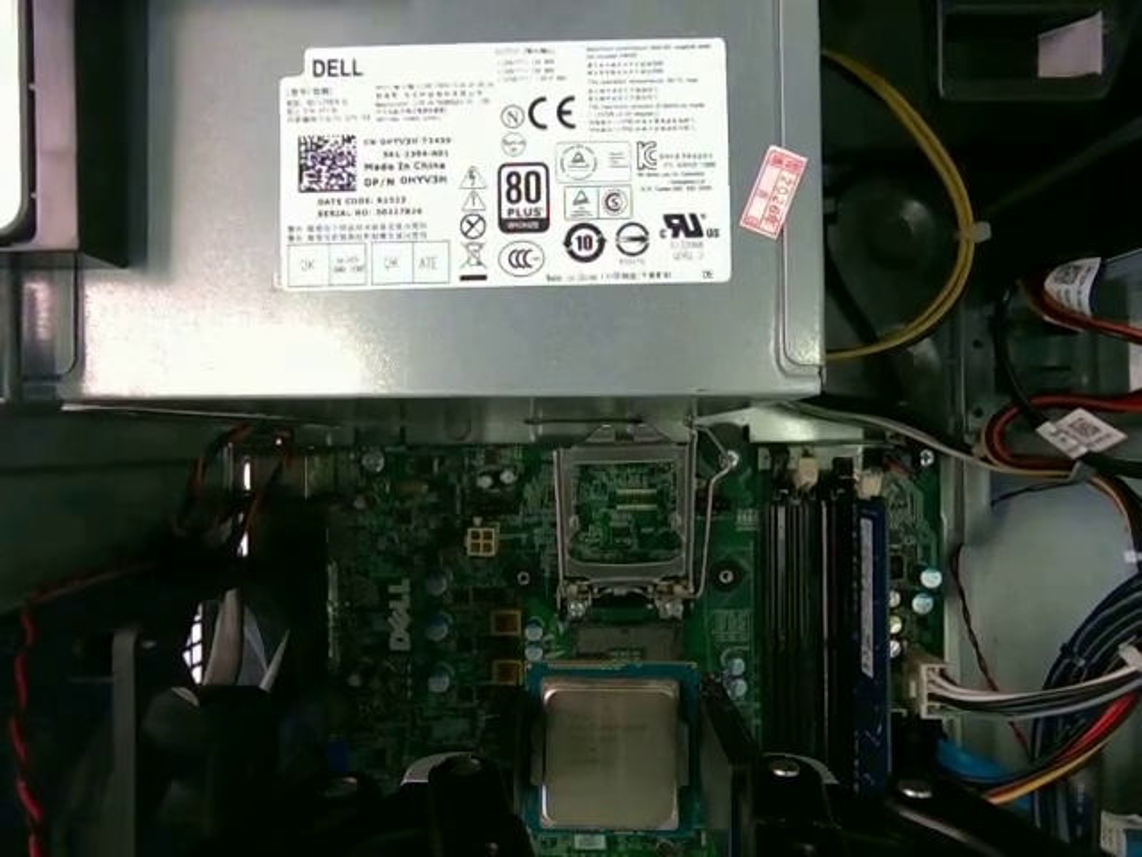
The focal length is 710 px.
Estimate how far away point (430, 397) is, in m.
0.121
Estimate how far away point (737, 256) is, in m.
0.121
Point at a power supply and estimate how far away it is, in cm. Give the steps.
Pixel: (448, 199)
Edges: (147, 199), (819, 199)
Apparent span = 819 - 147 = 672 px
True span ≈ 11.7 cm
Depth = focal length · true span / apparent span = 710 · 11.7 / 672 = 12.4 cm
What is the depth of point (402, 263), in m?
0.121
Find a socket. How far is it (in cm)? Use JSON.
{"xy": [625, 506], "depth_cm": 26.2}
